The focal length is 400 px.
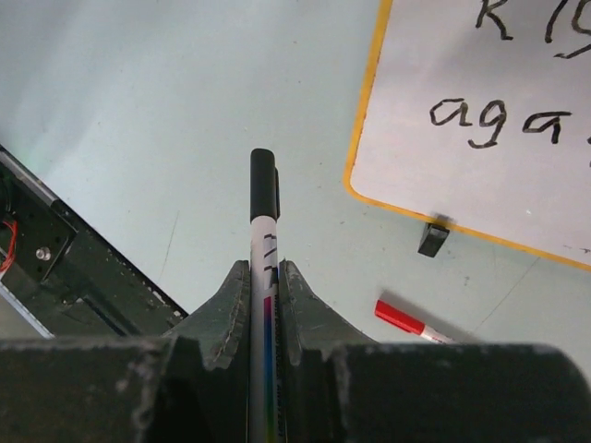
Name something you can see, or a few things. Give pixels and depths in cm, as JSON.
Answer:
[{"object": "whiteboard", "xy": [520, 157], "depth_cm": 23.9}, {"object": "black cap", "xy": [263, 208], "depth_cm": 16.1}]

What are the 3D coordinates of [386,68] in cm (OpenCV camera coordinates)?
(5.0, -8.5, 22.3)

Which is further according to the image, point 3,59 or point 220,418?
point 3,59

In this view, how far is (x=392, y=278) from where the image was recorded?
0.337 m

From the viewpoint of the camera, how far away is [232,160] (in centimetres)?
35.6

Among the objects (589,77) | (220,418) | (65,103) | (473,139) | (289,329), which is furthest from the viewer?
(65,103)

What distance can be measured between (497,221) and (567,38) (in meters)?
0.131

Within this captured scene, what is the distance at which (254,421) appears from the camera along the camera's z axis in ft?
0.300

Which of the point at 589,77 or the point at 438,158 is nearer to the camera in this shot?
the point at 589,77

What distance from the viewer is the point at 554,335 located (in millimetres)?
316

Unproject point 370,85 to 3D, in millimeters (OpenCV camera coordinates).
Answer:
(43, -79, 235)

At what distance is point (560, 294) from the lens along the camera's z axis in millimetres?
313

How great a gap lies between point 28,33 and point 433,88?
1.329 feet

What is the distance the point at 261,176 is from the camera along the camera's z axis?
0.572 ft

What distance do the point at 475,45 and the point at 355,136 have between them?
0.293 ft

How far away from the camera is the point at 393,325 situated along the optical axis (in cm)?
34.1

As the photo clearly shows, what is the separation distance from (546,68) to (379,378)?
216 millimetres

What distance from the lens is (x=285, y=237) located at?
0.352 m
